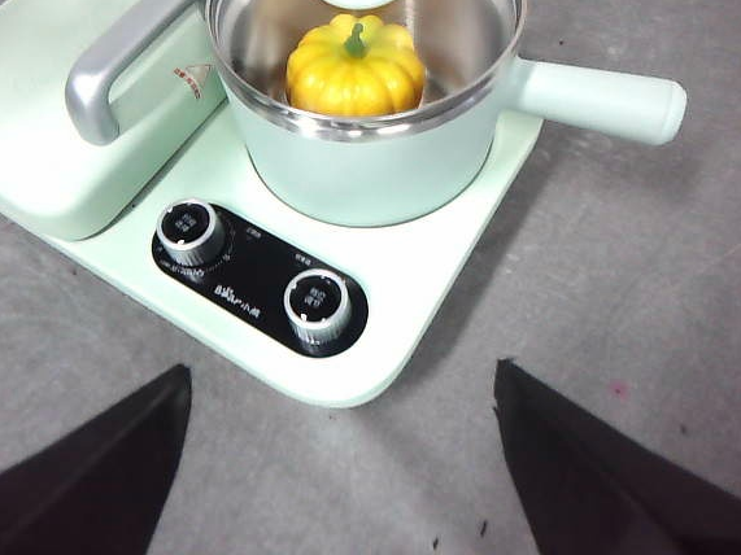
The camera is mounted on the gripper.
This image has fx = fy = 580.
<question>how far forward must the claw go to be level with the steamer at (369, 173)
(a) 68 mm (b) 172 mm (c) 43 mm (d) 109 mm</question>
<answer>b</answer>
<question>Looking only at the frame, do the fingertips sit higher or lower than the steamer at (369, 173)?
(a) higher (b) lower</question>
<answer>b</answer>
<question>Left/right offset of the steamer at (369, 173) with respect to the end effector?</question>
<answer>Right by 14 mm</answer>
